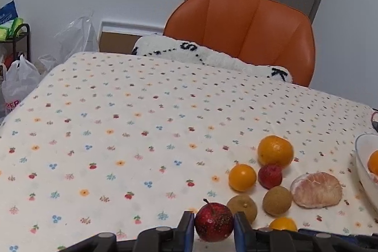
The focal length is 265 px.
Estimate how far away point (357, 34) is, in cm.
119.6
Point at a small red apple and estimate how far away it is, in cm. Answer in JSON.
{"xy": [214, 222], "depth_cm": 15.1}
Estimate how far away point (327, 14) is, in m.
1.435
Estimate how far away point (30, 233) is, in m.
0.146
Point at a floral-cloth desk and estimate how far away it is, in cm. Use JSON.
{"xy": [95, 138], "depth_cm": 24.3}
